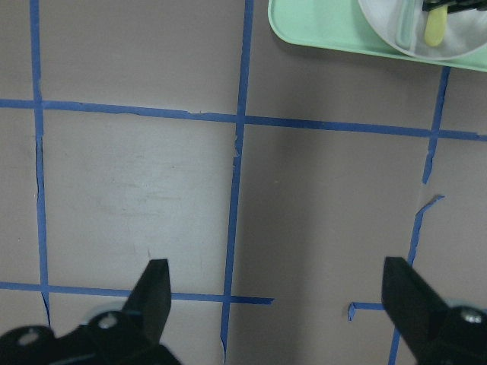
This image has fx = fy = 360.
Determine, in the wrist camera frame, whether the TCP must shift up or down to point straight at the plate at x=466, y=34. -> up
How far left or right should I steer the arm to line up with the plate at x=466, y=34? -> 0.229 metres right
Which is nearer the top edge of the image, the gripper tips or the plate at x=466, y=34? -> the plate at x=466, y=34
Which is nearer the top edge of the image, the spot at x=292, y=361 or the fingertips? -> the fingertips
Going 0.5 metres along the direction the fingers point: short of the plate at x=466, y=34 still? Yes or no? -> no
